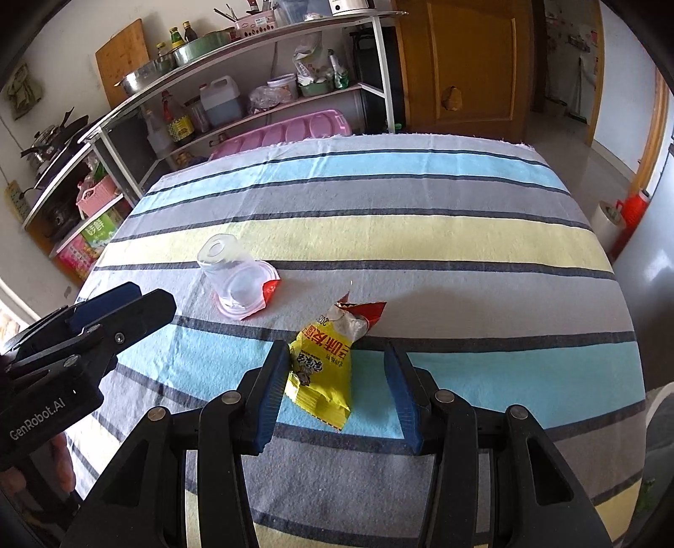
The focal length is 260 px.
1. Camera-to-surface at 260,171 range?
~10.6 inches.
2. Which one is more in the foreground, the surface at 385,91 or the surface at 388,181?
The surface at 388,181.
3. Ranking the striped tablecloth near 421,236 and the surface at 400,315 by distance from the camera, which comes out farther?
The striped tablecloth near 421,236.
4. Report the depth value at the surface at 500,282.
~5.3 inches.
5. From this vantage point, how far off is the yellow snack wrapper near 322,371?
~4.3 inches.
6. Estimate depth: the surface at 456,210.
~6.9 inches.
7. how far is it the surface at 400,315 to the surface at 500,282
~2.7 inches.
